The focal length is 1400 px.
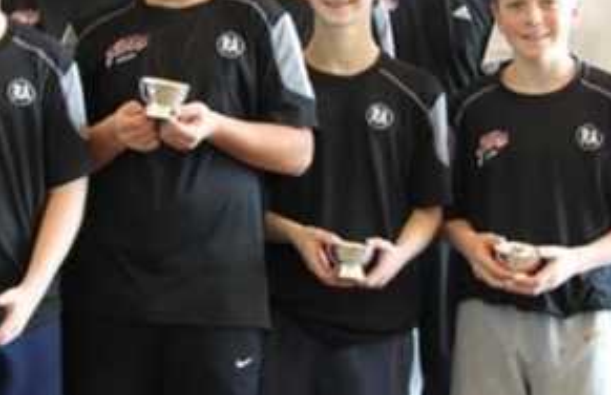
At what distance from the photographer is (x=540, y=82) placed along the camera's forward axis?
3018mm

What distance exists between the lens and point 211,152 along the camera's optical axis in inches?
111

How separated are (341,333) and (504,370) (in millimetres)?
364

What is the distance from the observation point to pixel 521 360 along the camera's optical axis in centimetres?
301

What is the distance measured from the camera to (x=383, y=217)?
2.96 meters

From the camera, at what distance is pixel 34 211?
8.98 ft

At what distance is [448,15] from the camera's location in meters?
3.40

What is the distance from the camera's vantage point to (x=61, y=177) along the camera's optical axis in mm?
2737

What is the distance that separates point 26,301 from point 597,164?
1.21 metres

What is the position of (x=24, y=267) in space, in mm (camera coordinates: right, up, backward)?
(-552, -139, -2717)

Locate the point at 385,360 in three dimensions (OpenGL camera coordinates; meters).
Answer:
(0.16, -0.34, -2.97)

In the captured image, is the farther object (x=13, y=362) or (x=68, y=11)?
(x=68, y=11)

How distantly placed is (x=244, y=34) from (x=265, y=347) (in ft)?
2.14

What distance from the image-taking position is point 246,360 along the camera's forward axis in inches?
112

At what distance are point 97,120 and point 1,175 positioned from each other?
0.27 m

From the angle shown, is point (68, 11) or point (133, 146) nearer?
point (133, 146)

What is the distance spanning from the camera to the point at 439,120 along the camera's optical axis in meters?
3.00

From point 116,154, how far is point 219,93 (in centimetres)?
24

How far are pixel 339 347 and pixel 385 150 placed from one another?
422mm

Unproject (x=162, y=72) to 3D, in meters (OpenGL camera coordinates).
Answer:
(-0.29, 0.25, -2.81)
